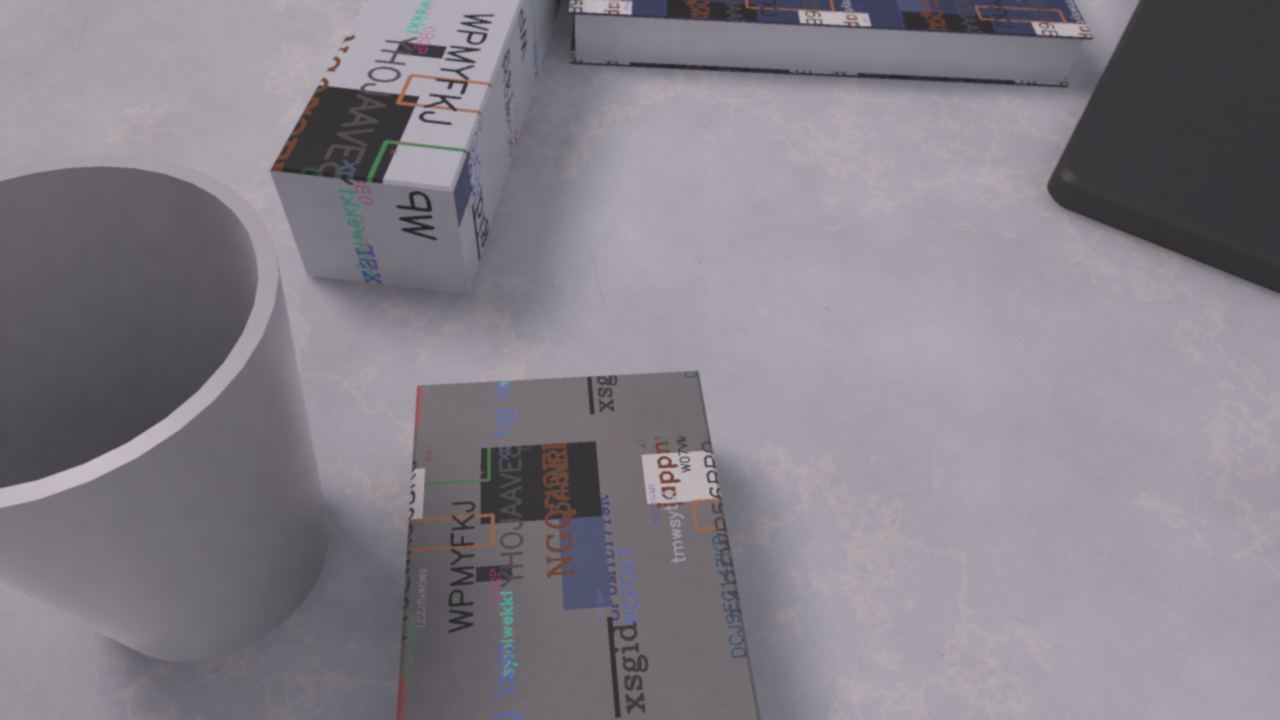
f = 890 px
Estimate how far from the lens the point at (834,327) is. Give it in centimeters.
about 24.9 cm
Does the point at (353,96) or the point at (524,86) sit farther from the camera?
the point at (524,86)
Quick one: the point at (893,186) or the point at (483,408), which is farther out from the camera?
the point at (893,186)
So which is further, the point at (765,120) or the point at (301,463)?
the point at (765,120)
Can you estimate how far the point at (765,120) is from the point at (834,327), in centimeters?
about 9.3 cm
